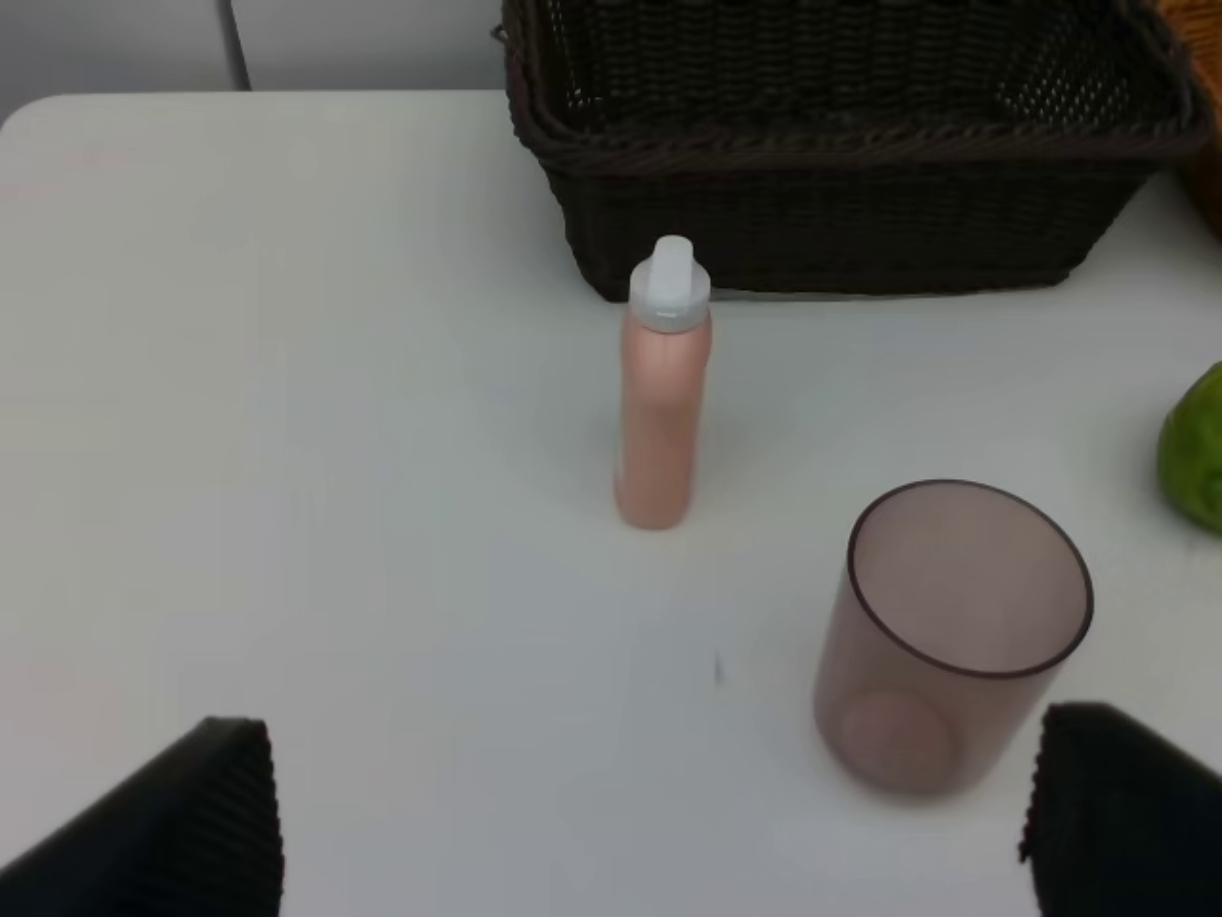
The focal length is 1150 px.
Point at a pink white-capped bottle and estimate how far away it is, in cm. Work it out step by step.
Position in the image: (663, 388)
Edges: (621, 381), (703, 384)
Size in the image = √((703 − 621)² + (384 − 381)²) = 82 px
Real size ≈ 3.0 cm
Distance from the camera = focal length × real size ÷ size in the image = 1150 × 3.0 ÷ 82 = 42.1 cm
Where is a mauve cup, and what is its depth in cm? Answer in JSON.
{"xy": [949, 637], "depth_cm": 40.1}
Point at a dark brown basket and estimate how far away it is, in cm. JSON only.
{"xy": [841, 191], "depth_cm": 49.7}
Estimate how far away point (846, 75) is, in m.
0.65
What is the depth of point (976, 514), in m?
0.37
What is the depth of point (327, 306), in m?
0.55
